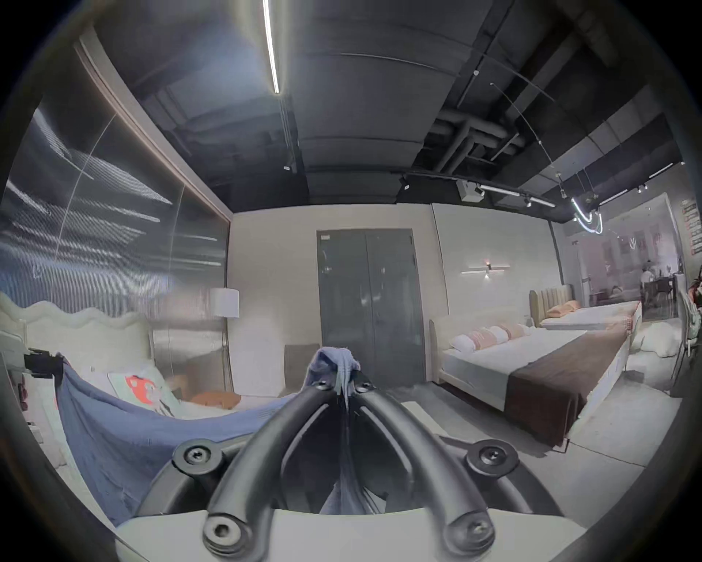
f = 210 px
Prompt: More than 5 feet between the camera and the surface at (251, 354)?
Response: Yes.

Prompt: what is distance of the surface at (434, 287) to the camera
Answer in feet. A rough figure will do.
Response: I'd estimate 10 feet.

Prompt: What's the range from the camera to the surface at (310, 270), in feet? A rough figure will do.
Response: 9 feet, roughly.

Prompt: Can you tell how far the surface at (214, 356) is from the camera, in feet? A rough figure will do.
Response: 7 feet or so.

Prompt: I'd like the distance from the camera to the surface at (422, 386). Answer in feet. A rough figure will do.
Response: Somewhere near 8 feet.

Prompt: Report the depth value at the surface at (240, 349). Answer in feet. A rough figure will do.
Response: 8 feet from the camera.

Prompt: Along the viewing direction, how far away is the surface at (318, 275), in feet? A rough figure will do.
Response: Roughly 9 feet from the viewpoint.

